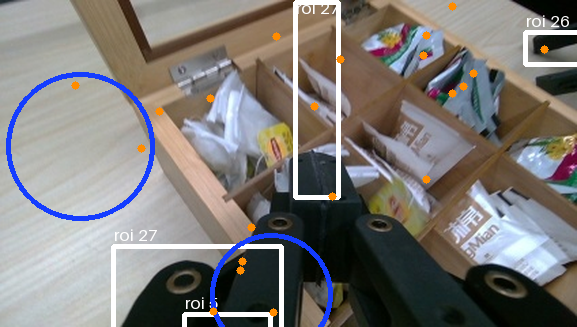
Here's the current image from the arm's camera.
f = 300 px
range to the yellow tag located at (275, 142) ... 174 mm
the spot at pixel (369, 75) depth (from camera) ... 212 mm
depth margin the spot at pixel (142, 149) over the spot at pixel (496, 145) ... 67 mm
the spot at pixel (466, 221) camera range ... 166 mm
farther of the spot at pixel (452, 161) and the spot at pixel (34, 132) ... The spot at pixel (34, 132)
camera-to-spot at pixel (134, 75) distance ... 161 mm
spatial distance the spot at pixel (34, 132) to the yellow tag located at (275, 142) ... 205 mm
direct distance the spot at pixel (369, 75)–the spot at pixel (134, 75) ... 152 mm
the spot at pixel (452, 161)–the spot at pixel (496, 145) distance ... 25 mm
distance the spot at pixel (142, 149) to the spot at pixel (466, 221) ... 233 mm
